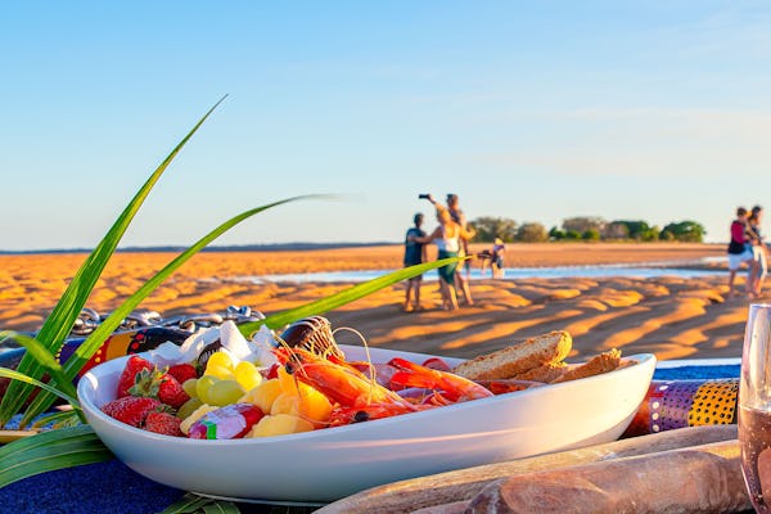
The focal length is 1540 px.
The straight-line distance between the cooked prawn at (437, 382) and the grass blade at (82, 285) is 25.6 centimetres.
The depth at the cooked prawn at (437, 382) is 100.0 centimetres.
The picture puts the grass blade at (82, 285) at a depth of 104.9 centimetres.
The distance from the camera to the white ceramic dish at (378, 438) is 87.7 centimetres.
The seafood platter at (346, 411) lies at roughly 92.6 centimetres from the camera.
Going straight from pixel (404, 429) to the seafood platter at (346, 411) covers 6.2 centimetres.
